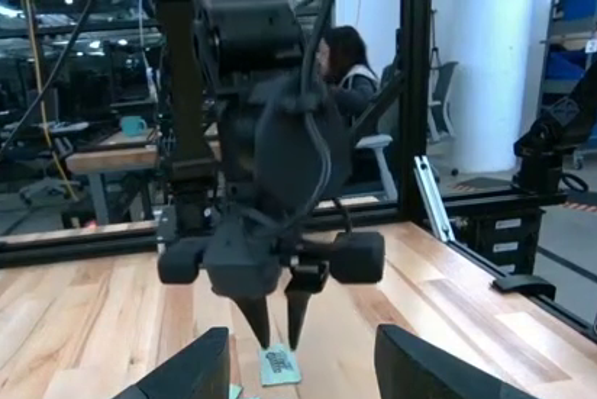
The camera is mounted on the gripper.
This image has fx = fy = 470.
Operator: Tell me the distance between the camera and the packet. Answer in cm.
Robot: approximately 42.5 centimetres
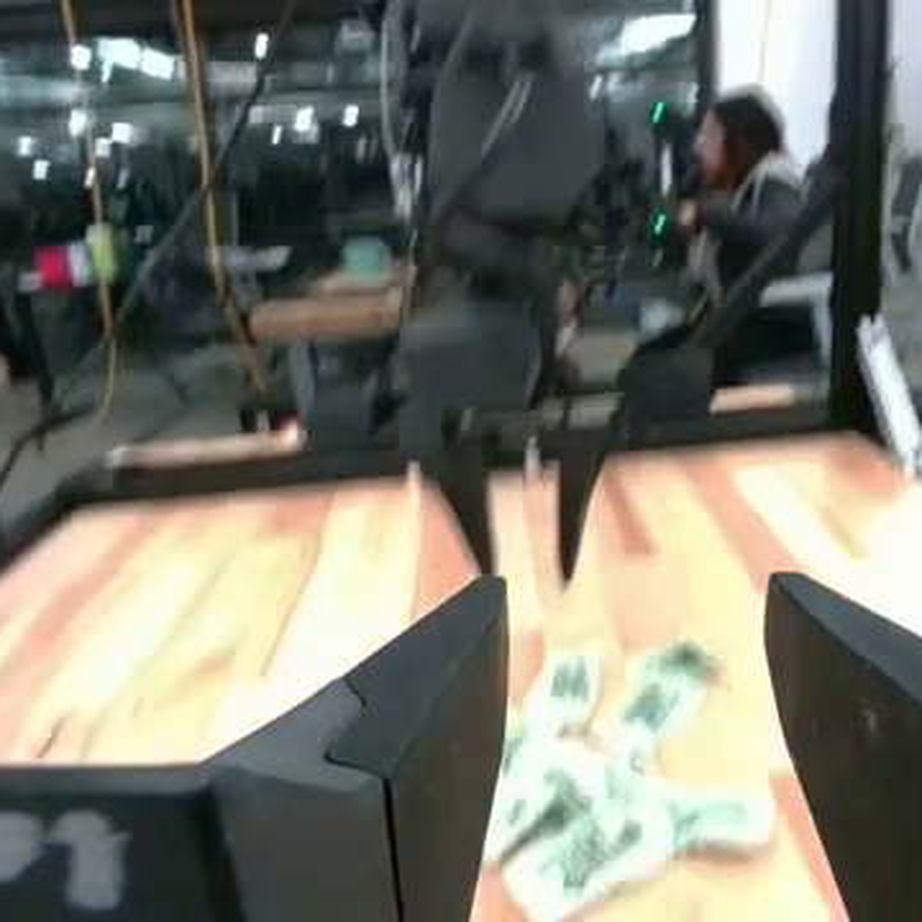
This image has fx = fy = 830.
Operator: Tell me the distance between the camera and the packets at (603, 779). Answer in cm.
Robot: approximately 35.6 centimetres
